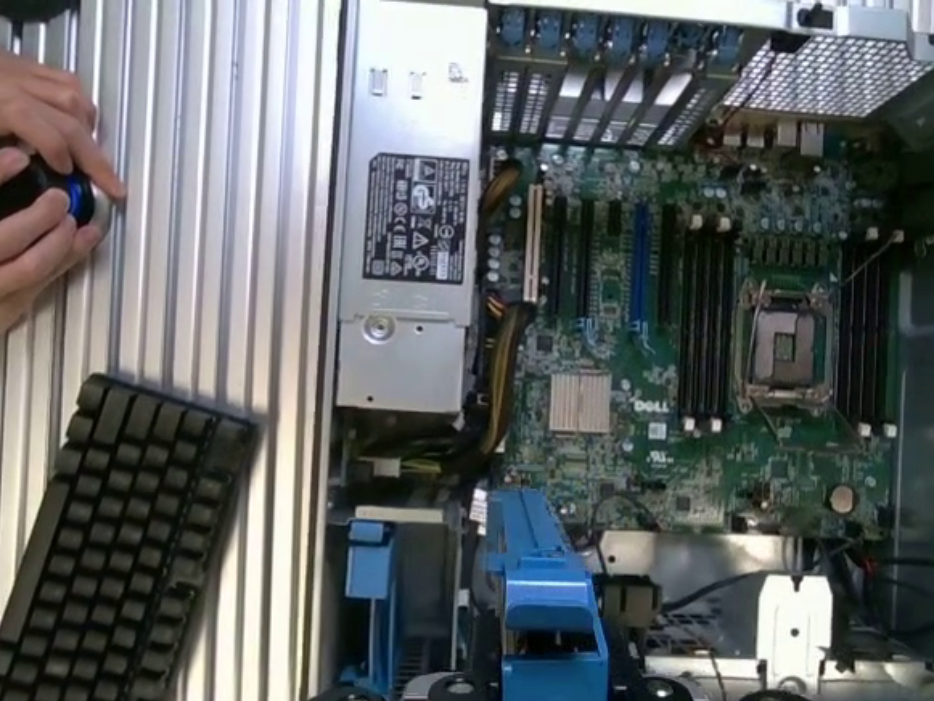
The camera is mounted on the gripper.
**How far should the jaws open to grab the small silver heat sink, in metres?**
Just about 0.045 meters.

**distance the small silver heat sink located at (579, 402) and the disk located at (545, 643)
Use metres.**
0.359 meters or so.

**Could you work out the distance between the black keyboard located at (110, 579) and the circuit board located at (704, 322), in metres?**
Approximately 0.468 meters.

